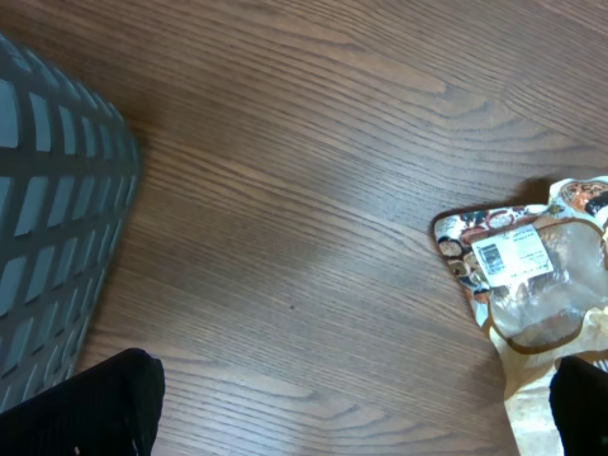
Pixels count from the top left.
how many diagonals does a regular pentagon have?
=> a regular pentagon has five diagonals.
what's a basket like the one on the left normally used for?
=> holding or carrying things
Question for the scene: gripper goes 40 mm ahead in its facing direction — is the grey basket at column 10, row 255 still beyond it? (yes/no)
=> yes
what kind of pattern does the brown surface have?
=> woodgrain
Which direction and how far sideways to align the fingertips with the grey basket at column 10, row 255 in millimeters?
=> For the grey basket at column 10, row 255: 136 mm to the left.
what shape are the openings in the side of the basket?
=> roughly rectangular slots
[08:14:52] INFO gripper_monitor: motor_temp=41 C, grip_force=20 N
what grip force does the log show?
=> 20 N
